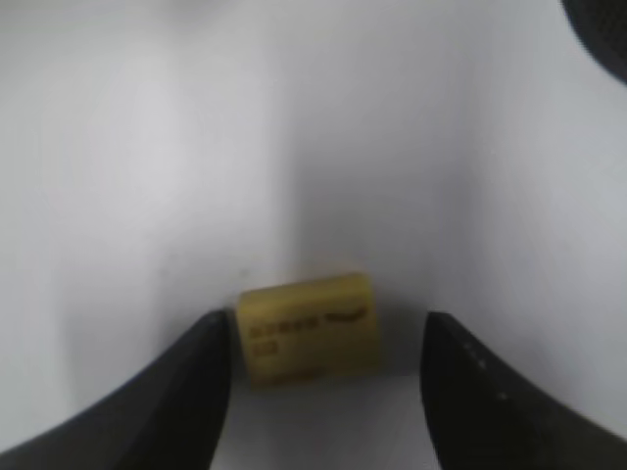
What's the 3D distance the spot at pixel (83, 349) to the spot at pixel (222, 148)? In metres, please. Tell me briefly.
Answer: ~0.066 m
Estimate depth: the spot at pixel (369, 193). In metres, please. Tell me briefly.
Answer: It's about 0.126 m away.
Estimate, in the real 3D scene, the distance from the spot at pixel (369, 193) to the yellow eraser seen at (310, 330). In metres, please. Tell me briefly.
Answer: Around 0.038 m.
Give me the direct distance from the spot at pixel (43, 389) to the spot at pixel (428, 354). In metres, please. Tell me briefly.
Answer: roughly 0.105 m
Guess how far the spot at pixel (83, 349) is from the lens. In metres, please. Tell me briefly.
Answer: Maybe 0.131 m.
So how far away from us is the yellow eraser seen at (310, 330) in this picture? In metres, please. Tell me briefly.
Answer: Depth: 0.116 m.
